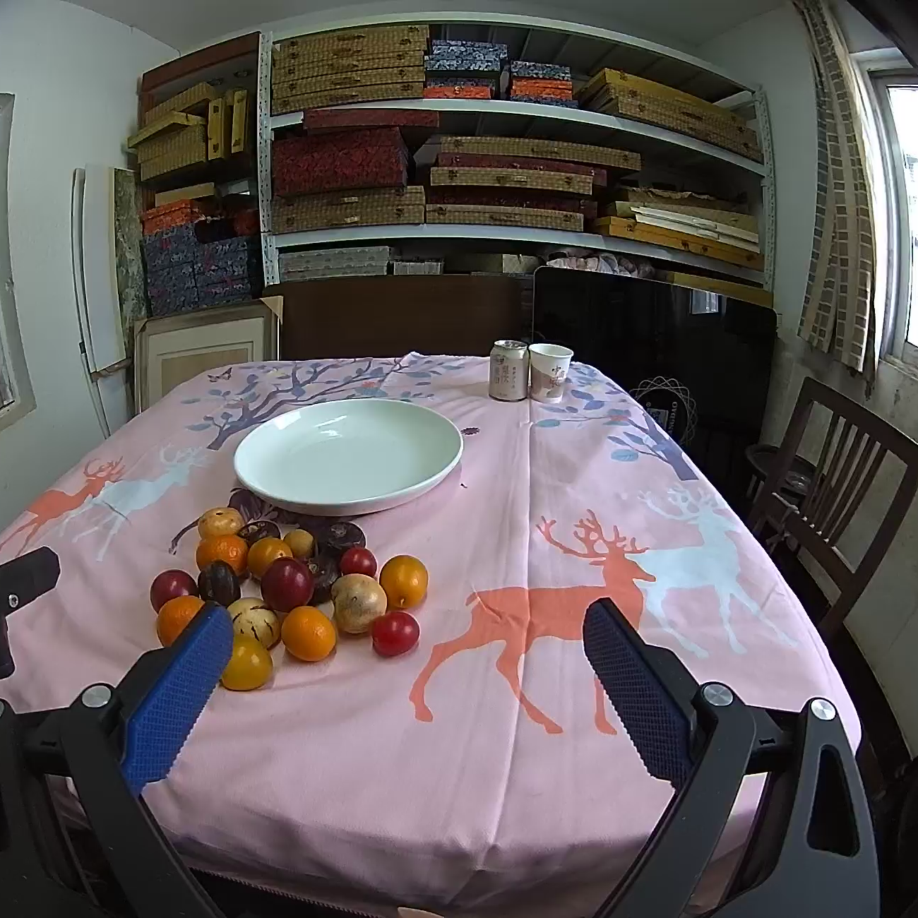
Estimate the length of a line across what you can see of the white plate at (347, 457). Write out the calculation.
True size: about 25.1 cm
Edge pixels: (235, 469), (462, 445)
Size in pixels = sqrt((462 - 235)^2 + (469 - 445)^2) = 228 px
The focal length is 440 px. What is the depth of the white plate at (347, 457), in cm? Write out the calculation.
Distance from the camera = focal length * true size / size in pixels = 440 * 25.1 / 228 = 48.4 cm
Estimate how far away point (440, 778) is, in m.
0.188
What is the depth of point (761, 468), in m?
1.060
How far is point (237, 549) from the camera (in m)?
0.330
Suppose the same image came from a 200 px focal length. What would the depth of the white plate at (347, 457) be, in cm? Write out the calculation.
Distance from the camera = focal length * true size / size in pixels = 200 * 25.1 / 228 = 22.0 cm
